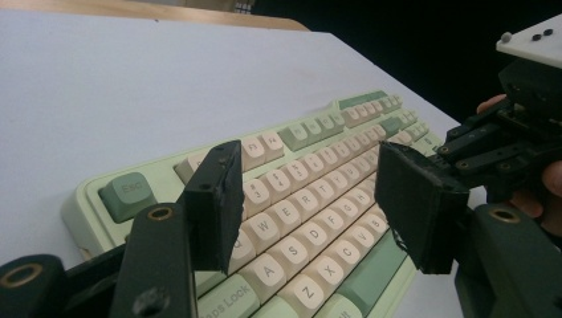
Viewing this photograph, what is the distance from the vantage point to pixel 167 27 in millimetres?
346

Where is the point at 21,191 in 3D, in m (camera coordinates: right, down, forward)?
(-0.132, 0.016, 0.146)

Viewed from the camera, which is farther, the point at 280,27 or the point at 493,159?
the point at 280,27

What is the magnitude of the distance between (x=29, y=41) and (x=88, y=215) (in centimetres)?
20.2

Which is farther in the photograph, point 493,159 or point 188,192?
point 493,159

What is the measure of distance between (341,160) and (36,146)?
19.7 centimetres

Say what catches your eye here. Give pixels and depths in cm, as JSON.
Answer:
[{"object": "keyboard", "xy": [298, 133], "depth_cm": 21.3}]

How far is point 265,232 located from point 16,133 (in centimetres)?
15.8

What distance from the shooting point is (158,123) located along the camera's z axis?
220 millimetres

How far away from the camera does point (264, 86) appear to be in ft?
1.08

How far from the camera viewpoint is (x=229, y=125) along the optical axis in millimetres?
253

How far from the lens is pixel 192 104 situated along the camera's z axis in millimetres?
255

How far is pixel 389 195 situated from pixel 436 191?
2.5cm

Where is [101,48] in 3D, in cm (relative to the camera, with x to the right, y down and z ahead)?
(-16.6, -10.2, 26.3)

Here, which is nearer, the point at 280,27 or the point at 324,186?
the point at 324,186

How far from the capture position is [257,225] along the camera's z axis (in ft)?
0.48

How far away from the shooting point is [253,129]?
26.3cm

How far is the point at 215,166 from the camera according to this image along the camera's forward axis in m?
0.09
